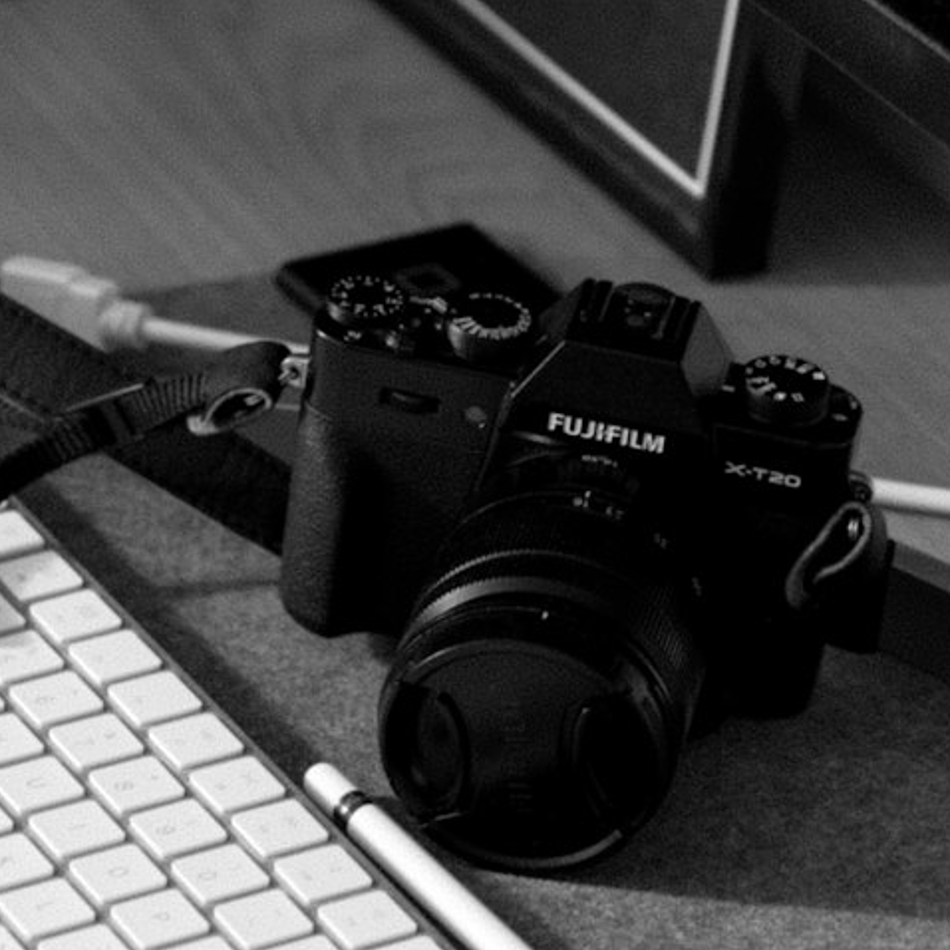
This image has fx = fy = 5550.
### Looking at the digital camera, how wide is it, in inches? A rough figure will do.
5 inches or so.

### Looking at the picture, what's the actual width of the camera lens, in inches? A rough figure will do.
Maybe 3 inches.

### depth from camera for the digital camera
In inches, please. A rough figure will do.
Around 41 inches.

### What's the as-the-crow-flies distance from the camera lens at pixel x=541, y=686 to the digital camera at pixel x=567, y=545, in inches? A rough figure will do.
About 1 inch.

